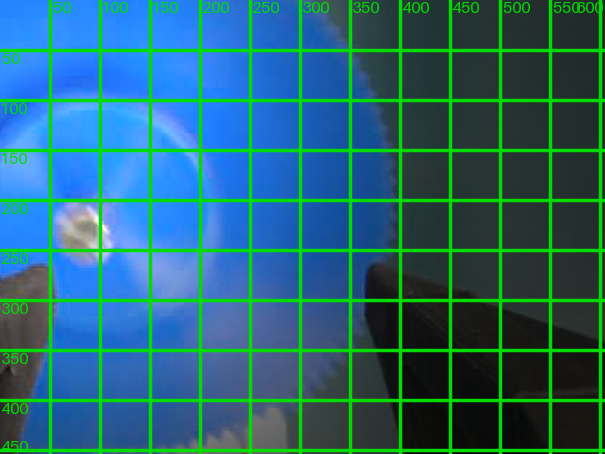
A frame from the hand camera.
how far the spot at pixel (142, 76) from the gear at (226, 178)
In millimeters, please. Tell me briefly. Looks like 35 millimetres.
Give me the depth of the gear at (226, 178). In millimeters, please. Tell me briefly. Roughly 243 millimetres.
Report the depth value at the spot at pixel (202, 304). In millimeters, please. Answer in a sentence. The spot at pixel (202, 304) sits about 251 millimetres away.
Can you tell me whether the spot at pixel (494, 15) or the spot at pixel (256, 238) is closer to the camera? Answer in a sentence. The closer one is the spot at pixel (256, 238).
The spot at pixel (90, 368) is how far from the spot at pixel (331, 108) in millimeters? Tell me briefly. Somewhere around 99 millimetres.
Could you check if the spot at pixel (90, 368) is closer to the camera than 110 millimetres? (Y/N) N
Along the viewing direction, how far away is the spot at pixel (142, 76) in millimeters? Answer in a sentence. I'd say 235 millimetres.
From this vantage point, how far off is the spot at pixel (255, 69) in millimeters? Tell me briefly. Somewhere near 238 millimetres.
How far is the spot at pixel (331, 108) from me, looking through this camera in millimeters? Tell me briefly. 241 millimetres, roughly.
